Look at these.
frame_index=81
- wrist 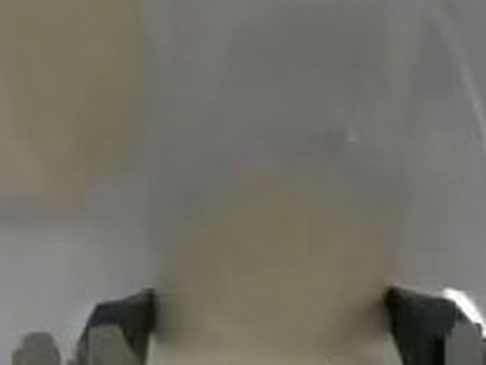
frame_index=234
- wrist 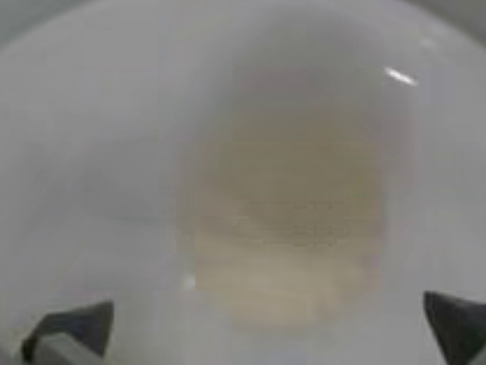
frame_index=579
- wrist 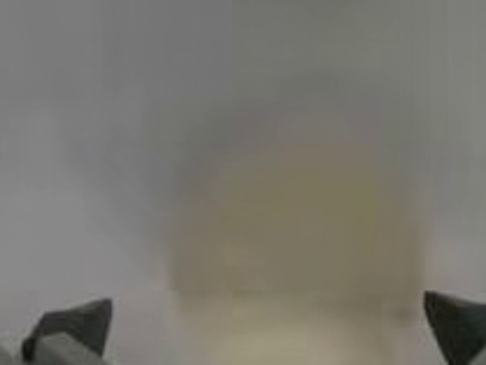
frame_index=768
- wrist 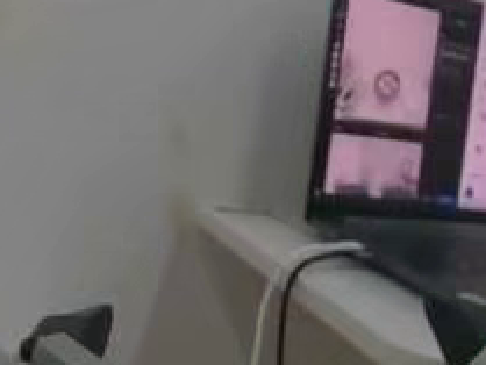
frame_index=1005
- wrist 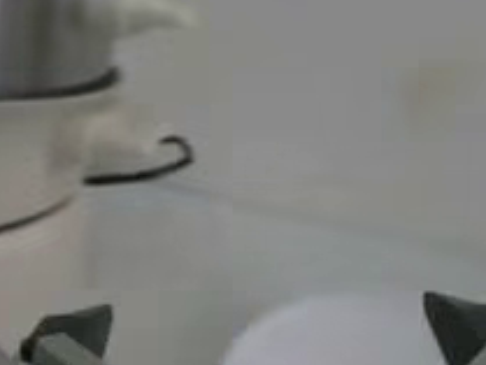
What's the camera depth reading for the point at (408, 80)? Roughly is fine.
0.71 m
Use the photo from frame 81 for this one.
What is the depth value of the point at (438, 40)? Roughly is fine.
0.24 m
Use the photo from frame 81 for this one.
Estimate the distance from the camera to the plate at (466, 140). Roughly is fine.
0.24 m
